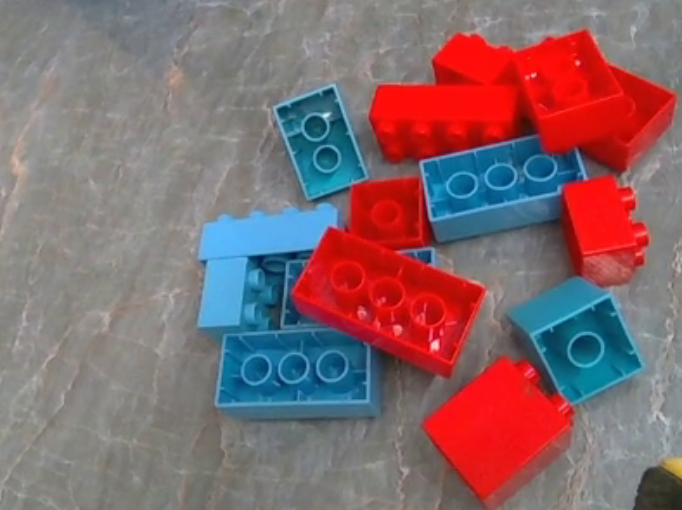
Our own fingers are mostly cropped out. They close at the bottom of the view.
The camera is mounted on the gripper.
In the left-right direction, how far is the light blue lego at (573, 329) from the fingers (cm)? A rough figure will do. 9 cm right
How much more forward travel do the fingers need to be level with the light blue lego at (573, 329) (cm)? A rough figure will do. 14 cm
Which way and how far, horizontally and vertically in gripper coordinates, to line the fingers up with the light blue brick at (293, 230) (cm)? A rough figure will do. 1 cm left and 5 cm down
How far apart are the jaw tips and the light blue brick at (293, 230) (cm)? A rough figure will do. 20 cm
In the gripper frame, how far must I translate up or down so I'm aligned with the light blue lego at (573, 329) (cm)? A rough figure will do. 6 cm down
